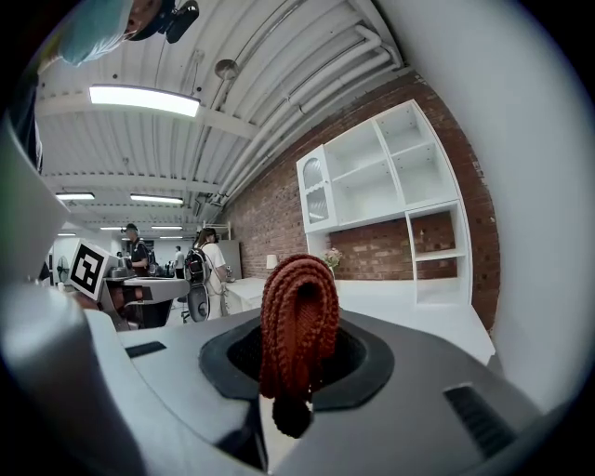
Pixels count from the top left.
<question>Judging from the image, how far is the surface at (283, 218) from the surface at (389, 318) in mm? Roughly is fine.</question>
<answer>1575</answer>
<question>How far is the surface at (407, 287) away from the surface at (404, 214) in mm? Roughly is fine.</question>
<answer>497</answer>
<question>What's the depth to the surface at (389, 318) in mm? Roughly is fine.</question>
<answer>565</answer>
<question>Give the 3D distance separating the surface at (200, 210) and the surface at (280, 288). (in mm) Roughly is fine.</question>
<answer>4715</answer>
